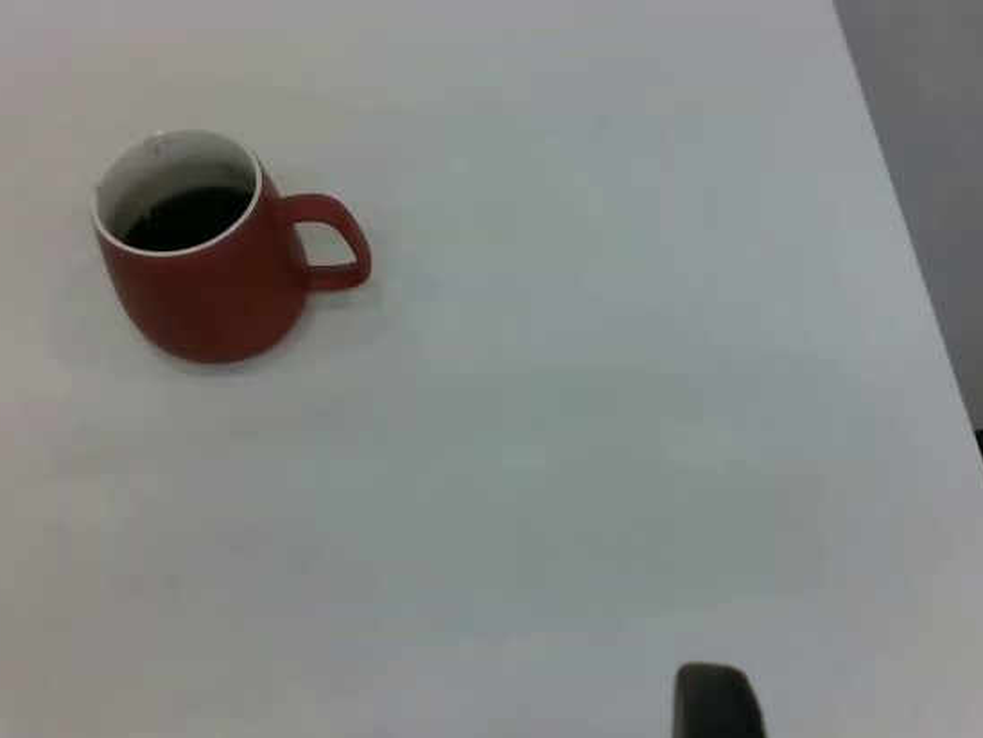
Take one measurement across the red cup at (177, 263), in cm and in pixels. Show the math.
Physical size ≈ 9.3 cm
Opposite edges: (122, 302), (279, 192)
Apparent size = sqrt((279 - 122)^2 + (302 - 192)^2) = 192 px
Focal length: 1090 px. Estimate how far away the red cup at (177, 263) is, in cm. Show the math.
Distance = focal length * physical size / apparent size = 1090 * 9.3 / 192 = 52.8 cm
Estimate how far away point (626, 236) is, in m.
0.612
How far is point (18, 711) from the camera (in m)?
0.476
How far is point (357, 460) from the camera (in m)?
0.539
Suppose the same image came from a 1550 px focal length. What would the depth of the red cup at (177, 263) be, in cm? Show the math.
Distance = focal length * physical size / apparent size = 1550 * 9.3 / 192 = 75.1 cm
